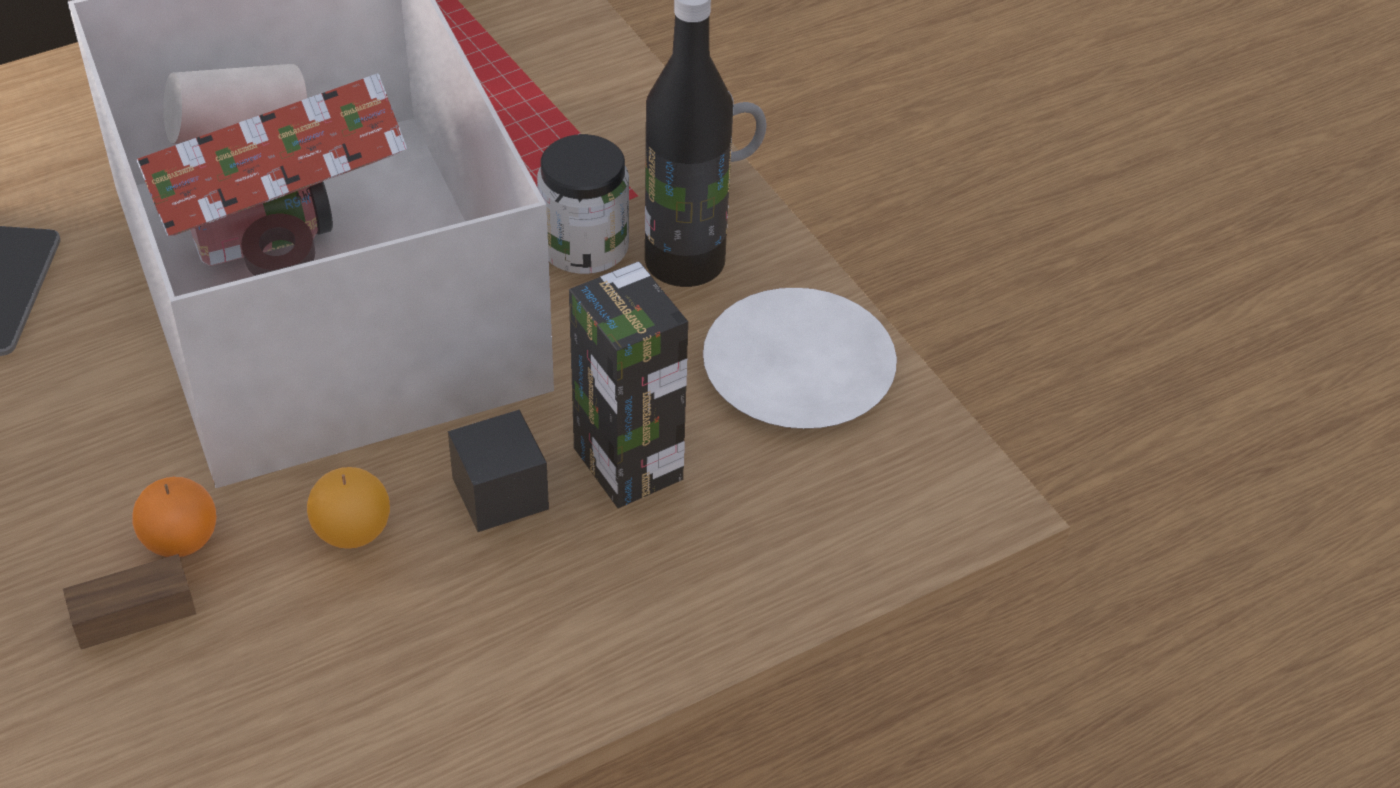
| distance from camera to the block near (129, 601) | 1.52 m |
| viewer distance to the cup near (226, 97) | 1.72 m |
| closer one (the box near (272, 155), the spot at (348, 233)) | the box near (272, 155) |
| depth of the bottle near (688, 157) | 1.70 m |
| closest between the spot at (1329, 238) and the spot at (500, 486) | the spot at (500, 486) |
| more remote of the spot at (308, 138) and the spot at (1105, 764) | the spot at (1105, 764) |
| the spot at (671, 62) depth | 1.66 m |
